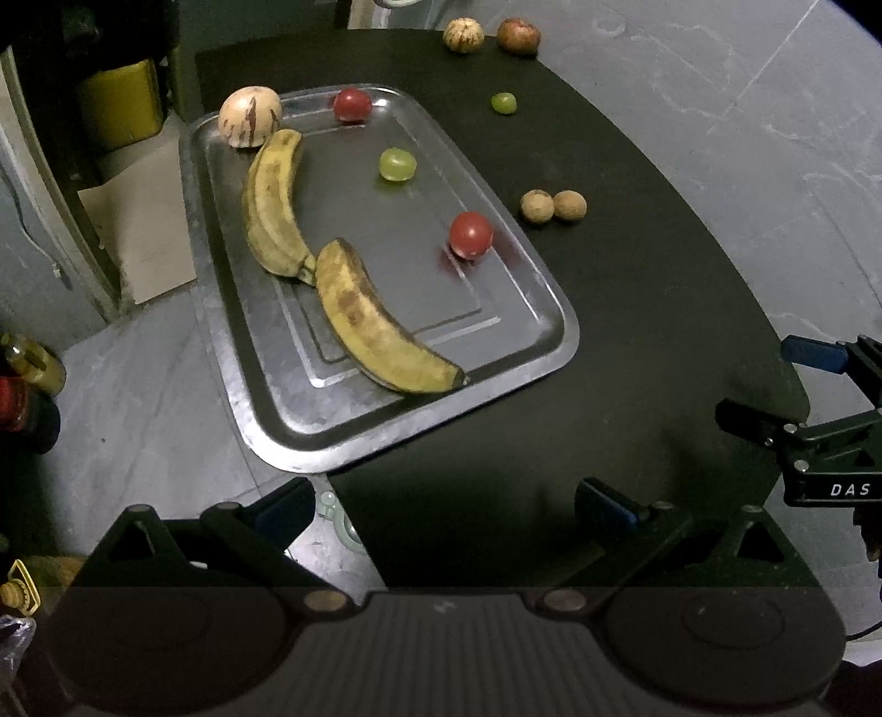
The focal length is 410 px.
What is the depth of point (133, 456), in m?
0.763
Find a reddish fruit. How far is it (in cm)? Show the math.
Pixel: (469, 230)
Opposite edges: (453, 252), (486, 219)
Size in pixels = sqrt((486 - 453)^2 + (252 - 219)^2) = 47 px
True size: about 2.9 cm
Distance from the camera = focal length * true size / size in pixels = 410 * 2.9 / 47 = 25.3 cm
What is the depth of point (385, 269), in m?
0.243
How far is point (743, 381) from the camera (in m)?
0.306
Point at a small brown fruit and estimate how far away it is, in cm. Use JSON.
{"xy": [537, 205], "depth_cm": 27.4}
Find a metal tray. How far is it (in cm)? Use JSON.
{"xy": [497, 315], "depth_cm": 25.1}
